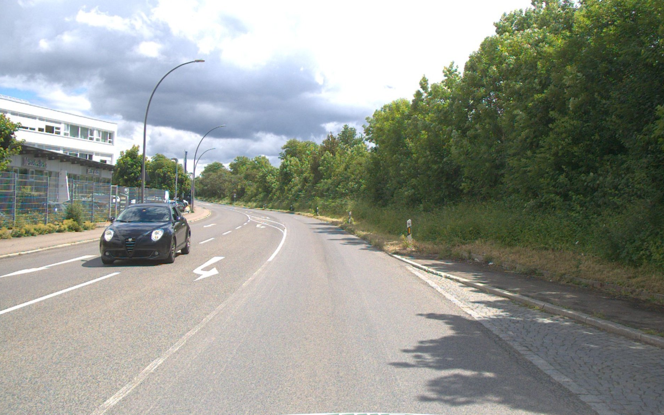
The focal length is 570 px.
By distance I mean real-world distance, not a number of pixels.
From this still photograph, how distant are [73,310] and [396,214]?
72.8 ft

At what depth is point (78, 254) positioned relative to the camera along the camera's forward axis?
654 inches

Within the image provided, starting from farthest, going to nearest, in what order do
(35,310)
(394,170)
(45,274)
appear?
(394,170) > (45,274) > (35,310)

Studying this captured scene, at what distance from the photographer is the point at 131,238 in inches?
546

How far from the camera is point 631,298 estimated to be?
9.32 m

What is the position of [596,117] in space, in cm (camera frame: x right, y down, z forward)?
(665, -217, 1421)

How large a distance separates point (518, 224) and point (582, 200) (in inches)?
89.7

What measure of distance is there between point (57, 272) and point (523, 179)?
42.4 ft

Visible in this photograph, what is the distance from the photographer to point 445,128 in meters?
26.4

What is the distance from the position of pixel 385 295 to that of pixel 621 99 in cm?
790

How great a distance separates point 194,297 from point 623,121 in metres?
10.2

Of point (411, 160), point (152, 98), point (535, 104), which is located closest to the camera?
point (535, 104)

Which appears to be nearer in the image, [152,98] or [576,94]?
[576,94]

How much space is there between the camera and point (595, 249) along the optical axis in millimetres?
12130

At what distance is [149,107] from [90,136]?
4367 centimetres

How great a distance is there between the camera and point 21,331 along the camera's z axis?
263 inches

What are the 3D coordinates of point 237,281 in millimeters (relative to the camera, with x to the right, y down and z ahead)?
(-1829, 1375, 11089)

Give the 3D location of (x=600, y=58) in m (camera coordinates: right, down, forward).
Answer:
(6.76, -3.57, 14.20)

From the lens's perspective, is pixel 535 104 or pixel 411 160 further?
pixel 411 160

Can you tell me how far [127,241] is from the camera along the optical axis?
13786mm

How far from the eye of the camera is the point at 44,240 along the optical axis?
64.7ft

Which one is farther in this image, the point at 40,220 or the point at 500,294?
the point at 40,220

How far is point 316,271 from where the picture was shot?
517 inches
